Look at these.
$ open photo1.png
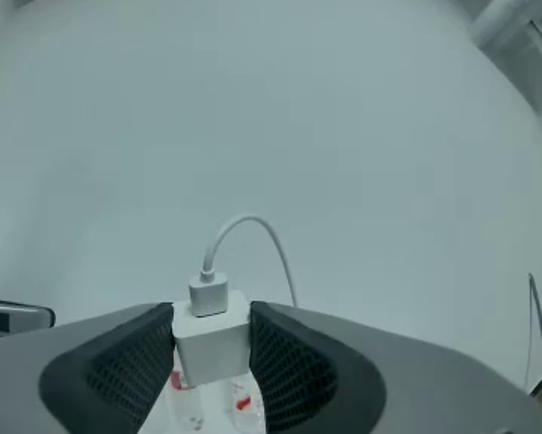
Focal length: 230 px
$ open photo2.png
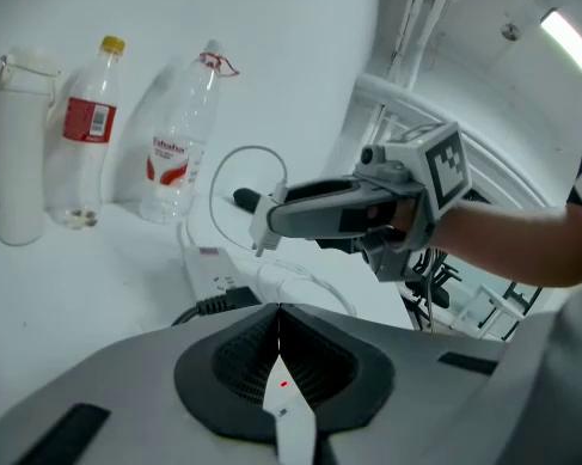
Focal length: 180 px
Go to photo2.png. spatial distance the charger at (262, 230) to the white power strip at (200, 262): 11 cm.
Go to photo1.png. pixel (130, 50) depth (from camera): 56 cm.
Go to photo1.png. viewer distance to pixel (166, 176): 54 cm.
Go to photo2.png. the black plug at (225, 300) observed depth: 17 cm.
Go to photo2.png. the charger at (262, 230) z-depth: 16 cm.
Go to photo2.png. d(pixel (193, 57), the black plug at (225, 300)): 41 cm.
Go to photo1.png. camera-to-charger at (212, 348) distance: 10 cm.
